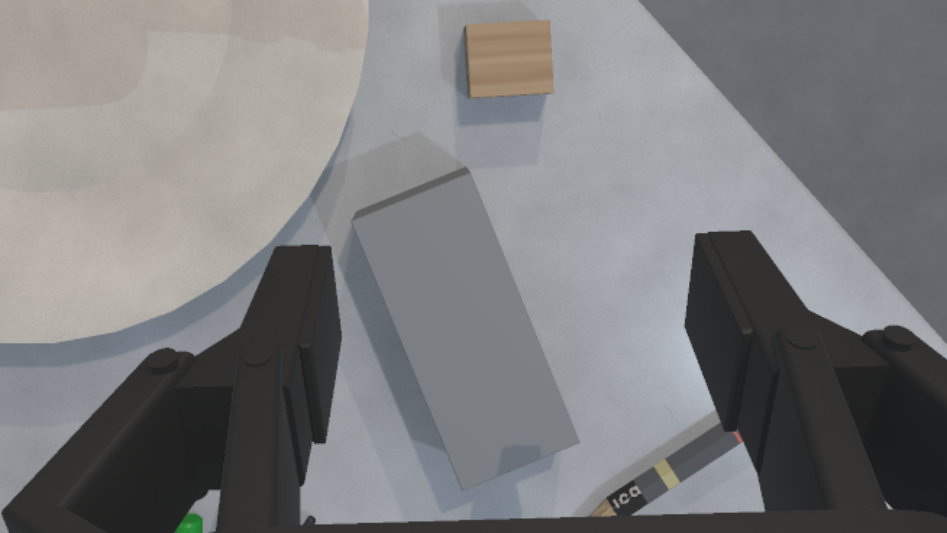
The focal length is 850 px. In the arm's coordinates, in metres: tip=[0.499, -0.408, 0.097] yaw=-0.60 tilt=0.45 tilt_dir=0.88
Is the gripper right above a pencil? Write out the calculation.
Pencil: at (669, 472)
Going straight down, the gripper lands at: (474, 213)
Error right in the image ≈ 0.068 m
Error up in the image ≈ -0.101 m
Image right, in the arm's axes = (cos(yaw), sin(yaw)) = (cos(-0.60), sin(-0.60)) = (0.825, -0.565)
Image up, in the arm's axes = (-sin(yaw), cos(yaw)) = (0.565, 0.825)
Move = error right × image right + error up × image up = 0.068 × (0.825, -0.565) + (-0.101) × (0.565, 0.825) = (-0.001, -0.122) m
Target = tip + move = (0.499, -0.408) + (-0.001, -0.122) = (0.498, -0.530) m
Distance to move = √((-0.001)² + (-0.122)²) = 0.122 m
Lined up (within 0.02 m)? 0.122 ≥ 0.02, so no
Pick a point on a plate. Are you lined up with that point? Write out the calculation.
Plate: at (125, 31)
Going straight down, the gripper lands at: (474, 213)
Error right in the image ≈ -0.122 m
Error up in the image ≈ 0.068 m
Image right, in the arm's axes = (cos(yaw), sin(yaw)) = (cos(-0.60), sin(-0.60)) = (0.825, -0.565)
Image up, in the arm's axes = (-sin(yaw), cos(yaw)) = (0.565, 0.825)
Move = error right × image right + error up × image up = -0.122 × (0.825, -0.565) + 0.068 × (0.565, 0.825) = (-0.062, 0.125) m
Target = tip + move = (0.499, -0.408) + (-0.062, 0.125) = (0.437, -0.283) m
Distance to move = √((-0.062)² + 0.125²) = 0.140 m
Lined up (within 0.02 m)? 0.140 ≥ 0.02, so no
